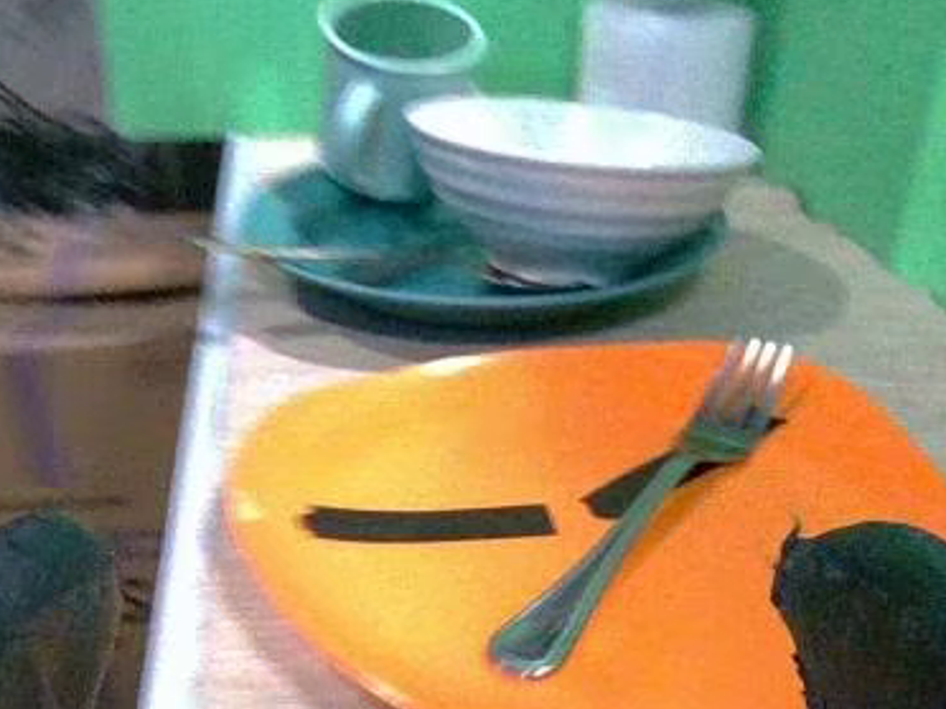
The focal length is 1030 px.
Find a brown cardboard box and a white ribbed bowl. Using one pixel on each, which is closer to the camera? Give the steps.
Brown cardboard box: at (41, 425), depth: about 79.7 cm
White ribbed bowl: at (573, 194), depth: about 37.8 cm
Depths: 37.8 < 79.7
Closer: white ribbed bowl
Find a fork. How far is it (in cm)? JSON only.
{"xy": [726, 425], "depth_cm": 32.9}
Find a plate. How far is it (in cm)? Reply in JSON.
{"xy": [410, 501], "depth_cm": 30.3}
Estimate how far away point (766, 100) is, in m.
0.54
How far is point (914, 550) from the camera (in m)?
0.09
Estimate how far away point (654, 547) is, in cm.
28.4
